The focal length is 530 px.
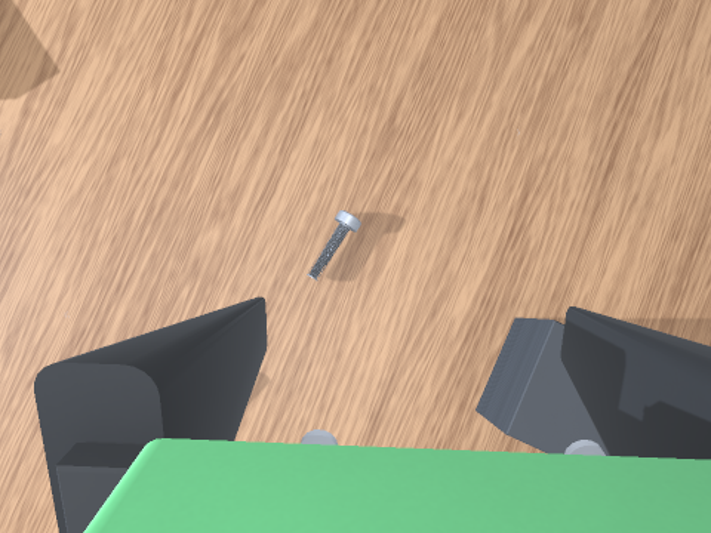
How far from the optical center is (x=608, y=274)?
321mm

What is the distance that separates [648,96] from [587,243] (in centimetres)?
10.2

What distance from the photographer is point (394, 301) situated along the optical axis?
0.32 m

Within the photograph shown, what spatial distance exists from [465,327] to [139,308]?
0.639 ft

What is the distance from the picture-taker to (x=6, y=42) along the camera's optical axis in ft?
1.06

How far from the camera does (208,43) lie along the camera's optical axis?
32.7cm

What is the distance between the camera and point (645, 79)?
33.1cm

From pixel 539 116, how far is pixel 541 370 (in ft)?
0.54

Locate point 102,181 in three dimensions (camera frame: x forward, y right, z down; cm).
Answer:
(31.9, -15.2, -5.1)

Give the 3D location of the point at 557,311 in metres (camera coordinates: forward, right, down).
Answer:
(0.318, 0.123, 0.028)

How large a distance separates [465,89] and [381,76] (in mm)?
53

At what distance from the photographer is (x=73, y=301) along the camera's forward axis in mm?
313

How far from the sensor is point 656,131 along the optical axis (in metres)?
0.33

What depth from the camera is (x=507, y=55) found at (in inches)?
13.00
